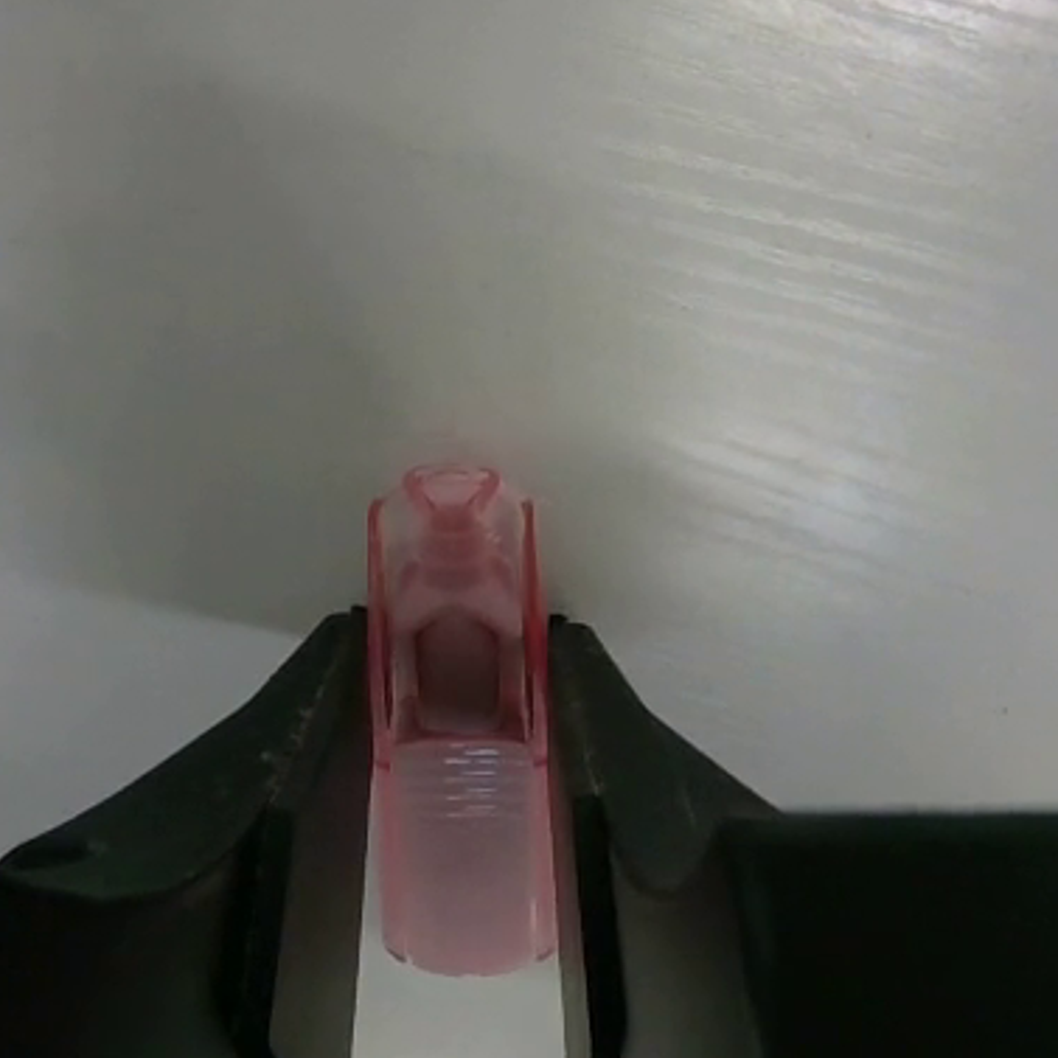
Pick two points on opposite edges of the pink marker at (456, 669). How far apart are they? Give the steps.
True size ~ 7.0 cm
Edges: (449, 466), (467, 974)
Size in the image = sqrt((467 - 449)**2 + (974 - 466)**2) = 508 px
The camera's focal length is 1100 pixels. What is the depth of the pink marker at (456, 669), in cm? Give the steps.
Distance = focal length * true size / size in the image = 1100 * 7.0 / 508 = 15.2 cm
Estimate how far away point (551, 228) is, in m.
0.127
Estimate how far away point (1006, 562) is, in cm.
14.8
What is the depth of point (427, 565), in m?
0.140
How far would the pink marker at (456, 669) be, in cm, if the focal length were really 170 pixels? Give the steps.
Distance = focal length * true size / size in the image = 170 * 7.0 / 508 = 2.3 cm
